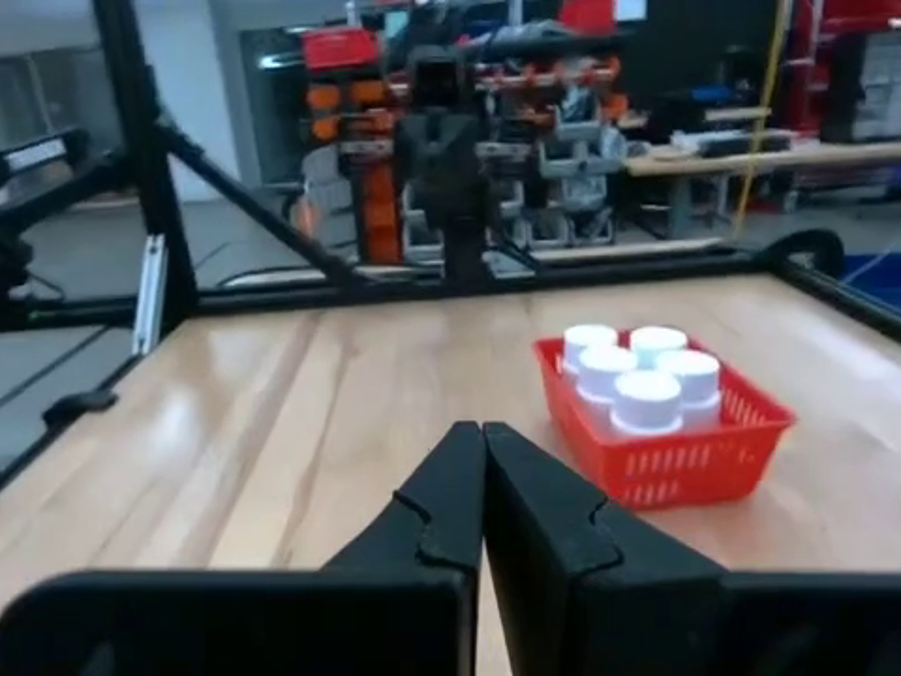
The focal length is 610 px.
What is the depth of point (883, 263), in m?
2.481
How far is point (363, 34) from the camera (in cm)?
228.6
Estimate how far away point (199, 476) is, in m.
0.435
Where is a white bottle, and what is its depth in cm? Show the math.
Location: (646, 406)
Edge pixels: (614, 403), (680, 403)
Span in the image = 680 − 614 = 66 px
Physical span ≈ 3.8 cm
Depth = focal length × physical span ÷ span in the image = 610 × 3.8 ÷ 66 = 35.1 cm
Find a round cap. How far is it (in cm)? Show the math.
Location: (687, 365)
Edge pixels: (687, 350), (687, 402)
Span in the image = 402 − 350 = 52 px
Physical span ≈ 3.3 cm
Depth = focal length × physical span ÷ span in the image = 610 × 3.3 ÷ 52 = 38.7 cm
